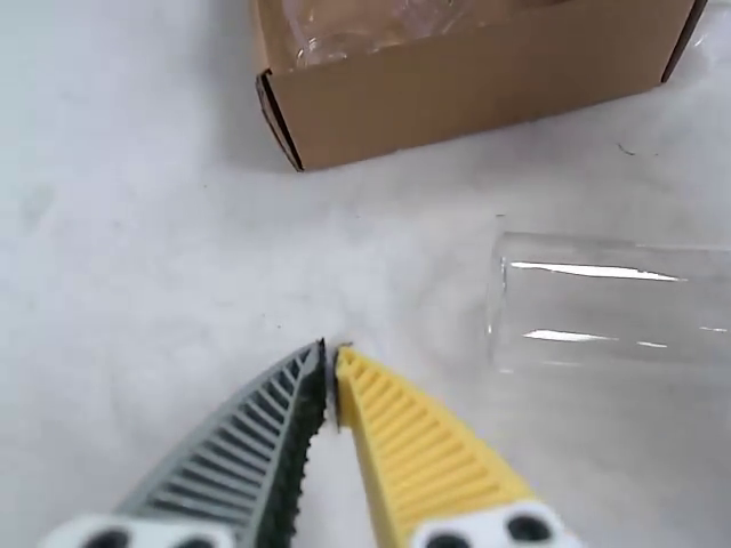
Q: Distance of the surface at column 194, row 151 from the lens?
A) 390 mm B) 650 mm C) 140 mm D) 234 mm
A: D
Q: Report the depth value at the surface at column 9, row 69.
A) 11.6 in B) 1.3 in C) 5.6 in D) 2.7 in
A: A
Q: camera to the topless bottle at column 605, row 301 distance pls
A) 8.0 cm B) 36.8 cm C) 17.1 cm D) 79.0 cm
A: C
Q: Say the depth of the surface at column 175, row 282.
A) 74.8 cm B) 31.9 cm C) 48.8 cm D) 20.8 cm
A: D
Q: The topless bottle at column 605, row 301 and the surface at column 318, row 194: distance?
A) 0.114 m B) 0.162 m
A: A
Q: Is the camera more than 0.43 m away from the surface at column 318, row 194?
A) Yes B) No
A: B
